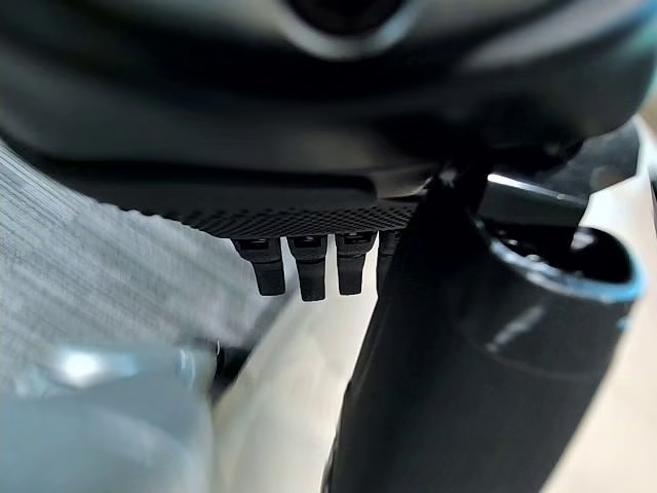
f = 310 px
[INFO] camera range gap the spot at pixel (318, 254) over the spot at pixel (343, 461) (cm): 6.1
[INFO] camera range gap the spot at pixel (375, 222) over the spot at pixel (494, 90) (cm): 4.6
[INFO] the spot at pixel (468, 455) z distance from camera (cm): 6.2
